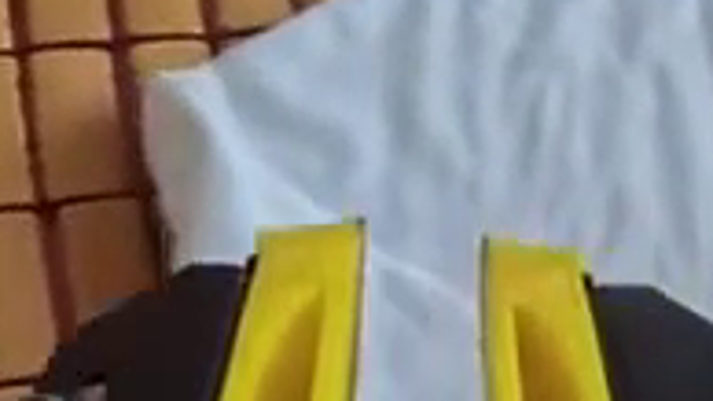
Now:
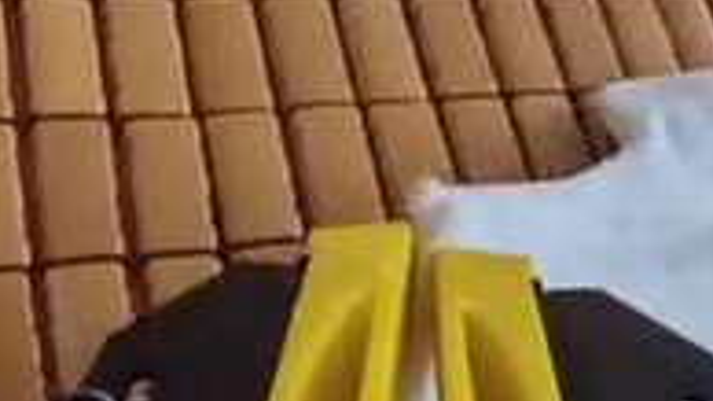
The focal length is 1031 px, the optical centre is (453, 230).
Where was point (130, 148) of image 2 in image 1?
out of view
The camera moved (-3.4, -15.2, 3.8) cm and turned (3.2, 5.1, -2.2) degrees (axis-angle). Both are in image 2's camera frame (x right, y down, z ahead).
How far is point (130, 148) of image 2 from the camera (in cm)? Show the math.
Match in image 1: out of view, so can't triangulate
Depth ≈ 25.8 cm
